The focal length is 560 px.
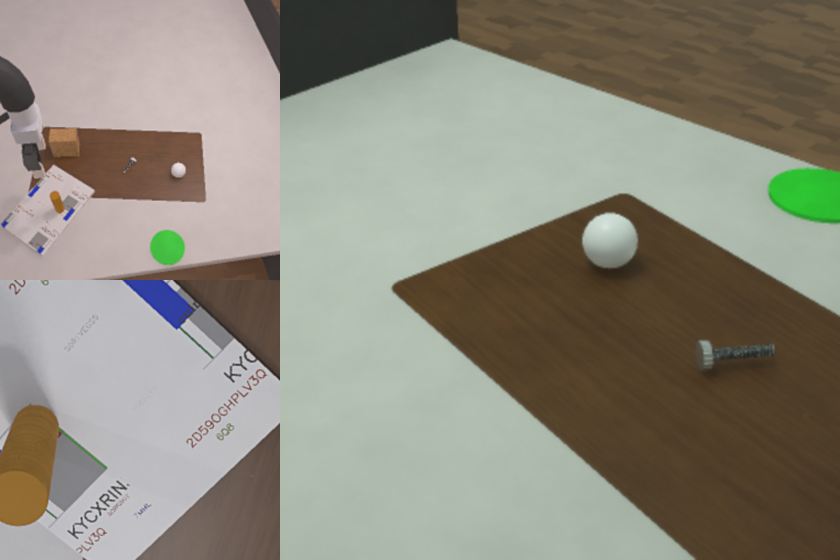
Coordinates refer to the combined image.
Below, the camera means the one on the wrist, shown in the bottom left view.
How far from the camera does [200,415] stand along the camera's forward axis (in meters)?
0.291

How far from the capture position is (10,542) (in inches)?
12.46

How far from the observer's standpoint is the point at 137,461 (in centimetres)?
29.6

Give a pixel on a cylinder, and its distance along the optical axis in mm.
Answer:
[24,467], 206 mm

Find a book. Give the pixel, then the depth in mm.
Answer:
(53, 333), 271 mm

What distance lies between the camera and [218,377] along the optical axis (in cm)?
28.6
